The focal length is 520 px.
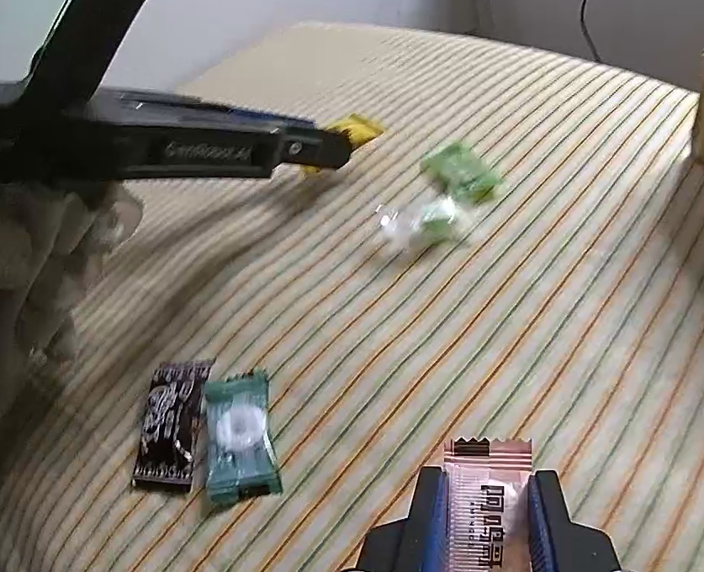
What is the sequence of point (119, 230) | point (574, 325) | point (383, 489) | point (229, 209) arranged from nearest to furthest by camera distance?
point (383, 489)
point (574, 325)
point (119, 230)
point (229, 209)

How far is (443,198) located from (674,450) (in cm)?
14.9

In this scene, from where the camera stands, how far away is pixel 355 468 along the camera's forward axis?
0.508 feet

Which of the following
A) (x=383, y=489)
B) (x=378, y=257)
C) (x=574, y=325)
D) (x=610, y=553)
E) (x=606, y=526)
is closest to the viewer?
(x=610, y=553)

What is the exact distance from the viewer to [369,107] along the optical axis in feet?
1.027

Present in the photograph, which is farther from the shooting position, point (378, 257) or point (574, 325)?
point (378, 257)

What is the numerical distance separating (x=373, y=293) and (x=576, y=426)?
9.3 centimetres

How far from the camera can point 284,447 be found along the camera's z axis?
0.166 metres

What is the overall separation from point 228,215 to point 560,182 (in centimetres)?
16.7

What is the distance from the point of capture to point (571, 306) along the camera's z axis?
0.176 metres

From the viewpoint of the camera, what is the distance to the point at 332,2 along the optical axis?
0.544 m

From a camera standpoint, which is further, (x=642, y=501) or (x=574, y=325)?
(x=574, y=325)

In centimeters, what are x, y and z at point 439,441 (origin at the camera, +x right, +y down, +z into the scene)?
(2.6, 4.8, 15.3)

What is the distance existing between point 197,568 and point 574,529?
12.1 centimetres

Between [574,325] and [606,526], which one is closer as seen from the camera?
[606,526]

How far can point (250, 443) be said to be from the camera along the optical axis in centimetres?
16.2

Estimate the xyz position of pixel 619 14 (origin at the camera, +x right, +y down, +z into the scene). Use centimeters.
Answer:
(29.5, -34.3, 50.7)

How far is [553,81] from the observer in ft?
0.960

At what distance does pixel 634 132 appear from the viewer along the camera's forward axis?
9.44 inches

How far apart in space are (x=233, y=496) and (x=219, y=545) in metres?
0.017

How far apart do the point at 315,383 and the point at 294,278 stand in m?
0.055

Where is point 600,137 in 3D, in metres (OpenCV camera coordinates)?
(0.124, -0.081, 0.241)

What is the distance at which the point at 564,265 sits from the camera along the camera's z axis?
7.46 inches
